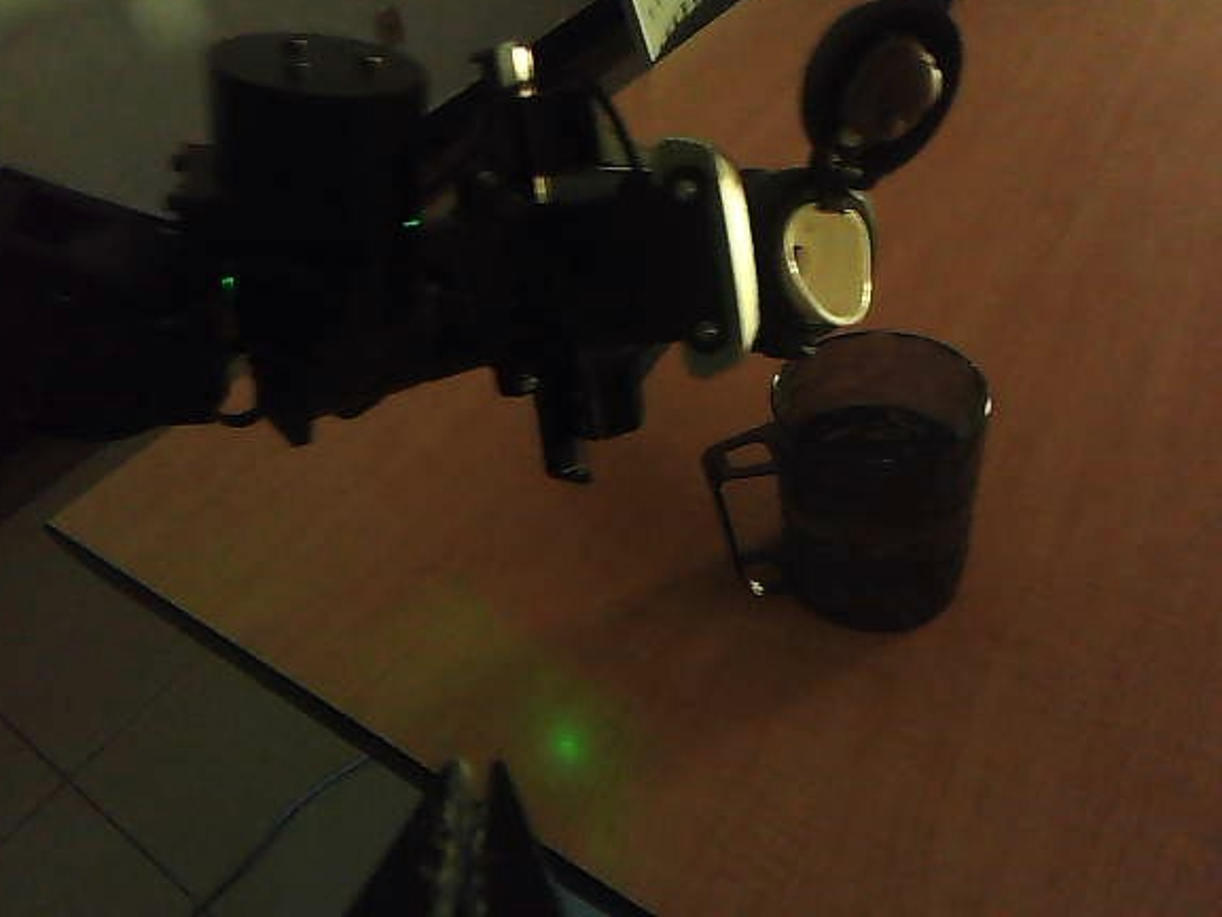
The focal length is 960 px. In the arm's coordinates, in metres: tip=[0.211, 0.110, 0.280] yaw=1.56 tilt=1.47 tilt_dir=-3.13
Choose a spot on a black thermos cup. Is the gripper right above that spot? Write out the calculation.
Black thermos cup: pixel (827, 263)
Going straight down, the gripper lands: below the picture
Gap right in the picture ≈ 0.079 m
Gap up in the picture ≈ 0.256 m
Picture right, in the arm's axes = (cos(yaw), sin(yaw)) = (cos(1.56), sin(1.56)) = (0.011, 1.000)
Picture up, in the arm's axes = (-sin(yaw), cos(yaw)) = (-1.000, 0.011)
Move = gap right · picture right + gap up · picture up = 0.079 · (0.011, 1.000) + 0.256 · (-1.000, 0.011) = (-0.255, 0.082) m
New position = tip + move = (0.211, 0.110) + (-0.255, 0.082) = (-0.044, 0.192) m
Distance to move = √((-0.255)² + 0.082²) = 0.268 m
Lined up (within 0.02 m)? 0.268 ≥ 0.02, so no
